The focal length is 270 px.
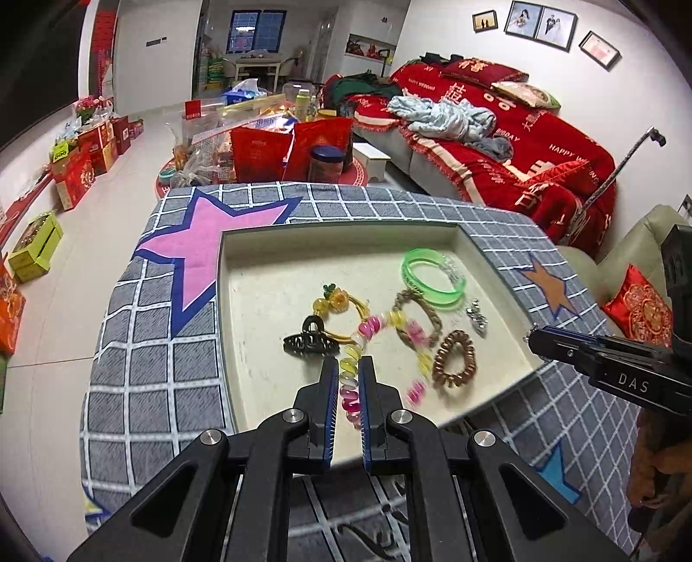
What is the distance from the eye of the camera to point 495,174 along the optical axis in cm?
103.3

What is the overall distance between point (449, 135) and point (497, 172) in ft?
1.222

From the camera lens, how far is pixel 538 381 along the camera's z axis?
23.0 cm

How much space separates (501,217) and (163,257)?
58.0 centimetres

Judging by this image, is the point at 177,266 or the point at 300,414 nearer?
the point at 300,414

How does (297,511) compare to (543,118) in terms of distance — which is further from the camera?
(543,118)

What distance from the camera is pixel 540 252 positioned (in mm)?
431

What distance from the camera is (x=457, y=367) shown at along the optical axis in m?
0.219

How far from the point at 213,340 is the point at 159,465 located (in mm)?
110

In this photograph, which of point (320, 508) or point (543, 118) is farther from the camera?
point (543, 118)

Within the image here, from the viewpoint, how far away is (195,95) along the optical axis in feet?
9.970

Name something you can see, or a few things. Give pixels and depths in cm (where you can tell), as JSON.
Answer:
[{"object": "open grey tray", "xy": [337, 225], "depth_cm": 27.0}, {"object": "jar", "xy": [325, 164], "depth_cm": 63.4}, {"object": "brown coil tie", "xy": [456, 359]}, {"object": "red sofa", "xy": [519, 143], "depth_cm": 124.0}]

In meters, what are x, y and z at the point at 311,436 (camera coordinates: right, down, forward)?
(-0.011, 0.041, 0.070)

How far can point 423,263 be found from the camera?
1.002ft

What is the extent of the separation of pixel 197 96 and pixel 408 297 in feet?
17.252

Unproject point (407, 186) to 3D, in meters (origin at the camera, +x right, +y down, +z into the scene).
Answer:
(0.391, -0.735, 1.664)

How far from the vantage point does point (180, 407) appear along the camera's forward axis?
152 mm

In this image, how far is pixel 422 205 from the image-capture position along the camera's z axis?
0.412 m
